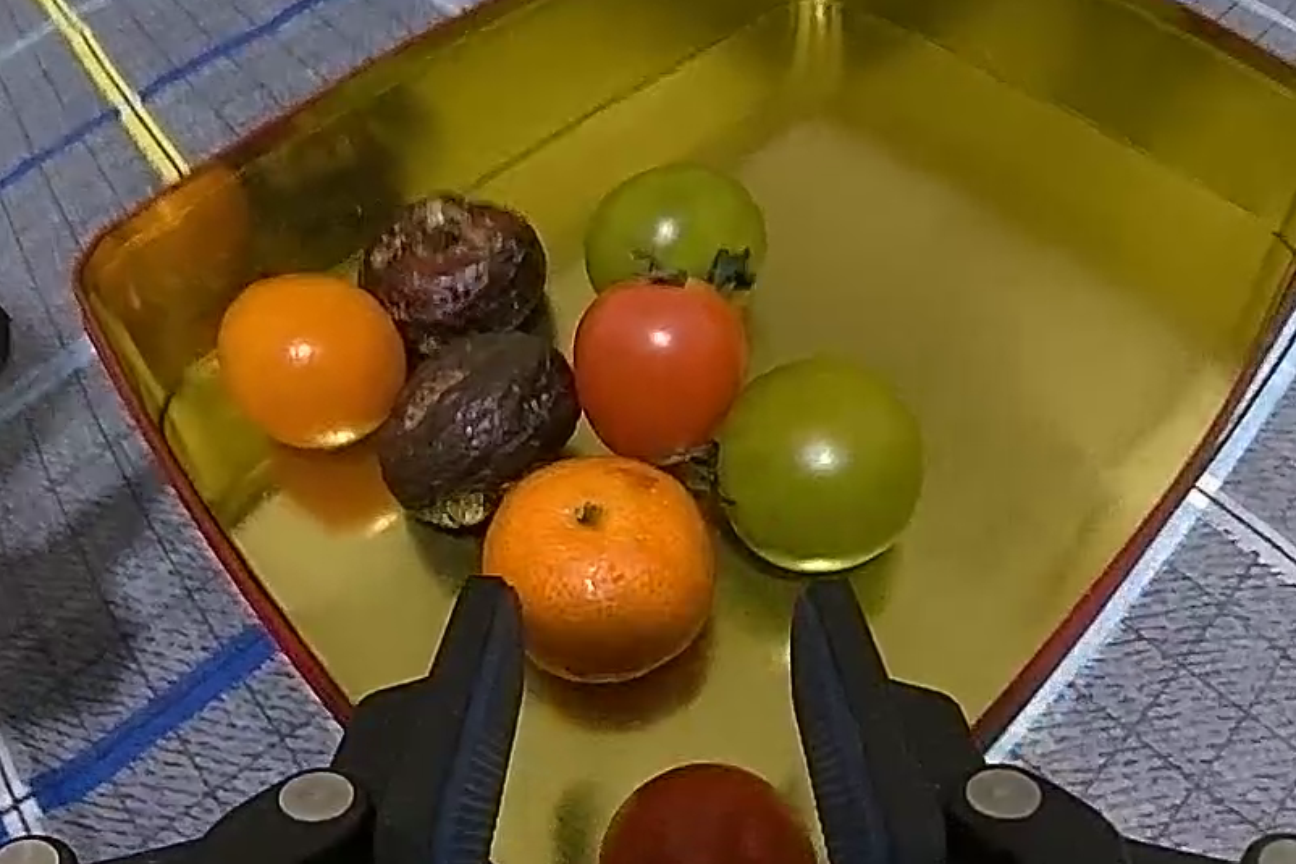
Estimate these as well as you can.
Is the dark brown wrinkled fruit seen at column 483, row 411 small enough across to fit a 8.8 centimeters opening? Yes.
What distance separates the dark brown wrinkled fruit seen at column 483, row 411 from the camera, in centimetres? 16.8 centimeters.
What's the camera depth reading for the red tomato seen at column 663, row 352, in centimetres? 16.6 centimeters.
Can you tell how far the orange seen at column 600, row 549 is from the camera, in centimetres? 15.1 centimeters.
